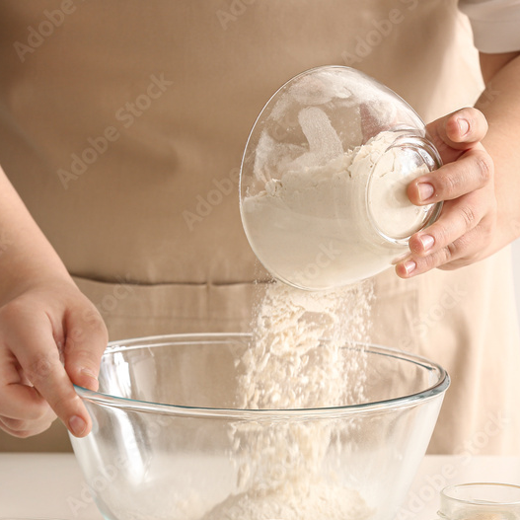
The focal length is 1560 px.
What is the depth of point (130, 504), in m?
1.019
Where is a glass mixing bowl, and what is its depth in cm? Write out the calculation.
Pixel: (234, 452)
Edges: (74, 449), (426, 446)
Apparent span = √((426 − 74)² + (449 − 446)²) = 352 px
Physical span ≈ 23.0 cm
Distance = focal length × physical span / apparent span = 1560 × 23.0 / 352 = 101.9 cm
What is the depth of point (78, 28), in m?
1.386
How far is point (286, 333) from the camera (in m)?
1.117
